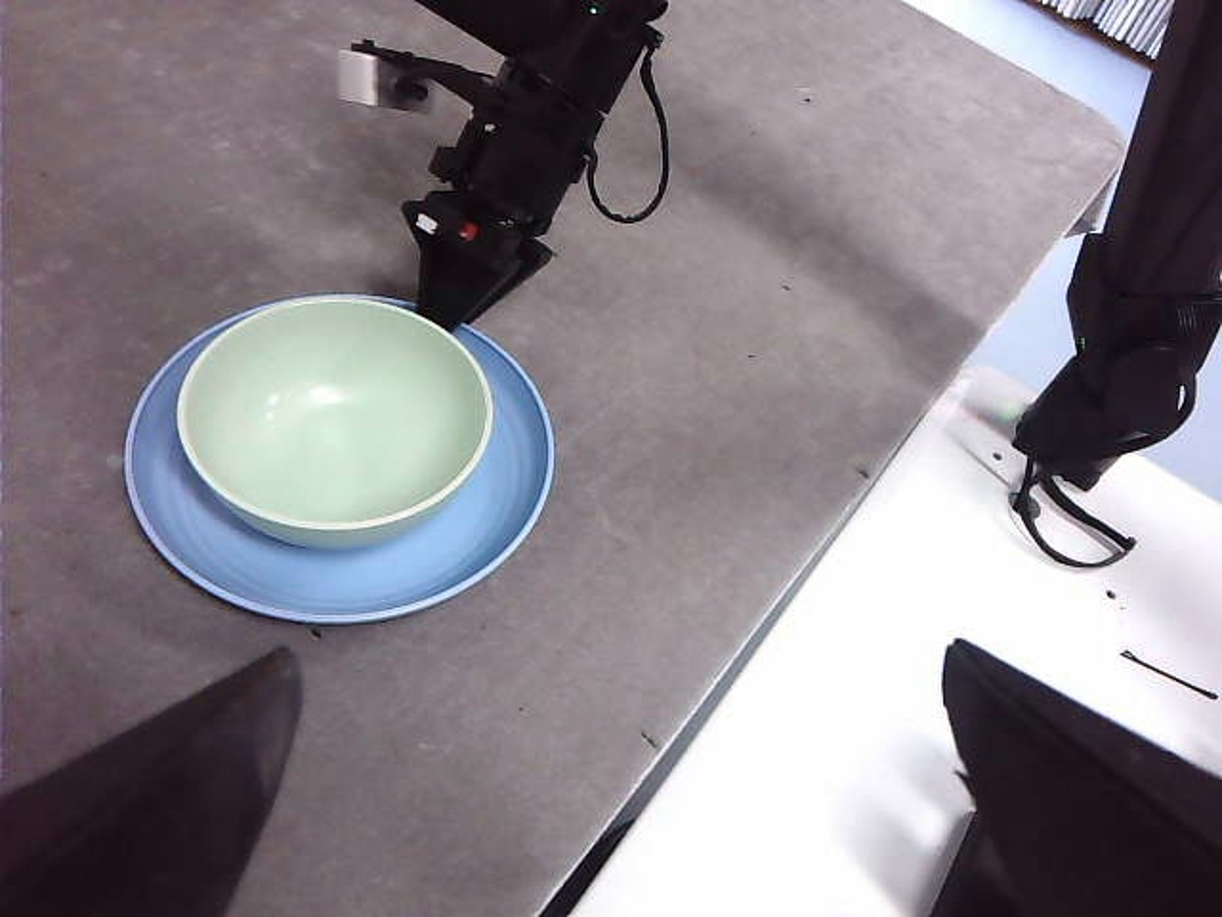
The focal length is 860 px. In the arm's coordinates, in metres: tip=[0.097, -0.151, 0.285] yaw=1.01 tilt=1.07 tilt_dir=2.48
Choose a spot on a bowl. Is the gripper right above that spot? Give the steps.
Bowl: pixel (335, 409)
Where the gripper would land: below the image
Error right in the image ~ -0.116 m
Error up in the image ~ 0.265 m
Image right, in the arm's axes = (cos(yaw), sin(yaw)) = (cos(1.01), sin(1.01)) = (0.532, 0.847)
Image up, in the arm's axes = (-sin(yaw), cos(yaw)) = (-0.847, 0.532)
Move = error right * image right + error up * image up = -0.116 * (0.532, 0.847) + 0.265 * (-0.847, 0.532) = (-0.286, 0.043) m
Goal = tip + move = (0.097, -0.151) + (-0.286, 0.043) = (-0.189, -0.108) m
Distance to move = sqrt((-0.286)**2 + 0.043**2) = 0.289 m
Lined up (within 0.02 m)? 0.289 >= 0.02, so no
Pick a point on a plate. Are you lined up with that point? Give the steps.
Plate: pixel (480, 537)
Where the gripper would land: below the image
Error right in the image ~ -0.031 m
Error up in the image ~ 0.194 m
Image right, in the arm's axes = (cos(yaw), sin(yaw)) = (cos(1.01), sin(1.01)) = (0.532, 0.847)
Image up, in the arm's axes = (-sin(yaw), cos(yaw)) = (-0.847, 0.532)
Move = error right * image right + error up * image up = -0.031 * (0.532, 0.847) + 0.194 * (-0.847, 0.532) = (-0.181, 0.077) m
Goal = tip + move = (0.097, -0.151) + (-0.181, 0.077) = (-0.084, -0.074) m
Distance to move = sqrt((-0.181)**2 + 0.077**2) = 0.197 m
Lined up (within 0.02 m)? 0.197 >= 0.02, so no
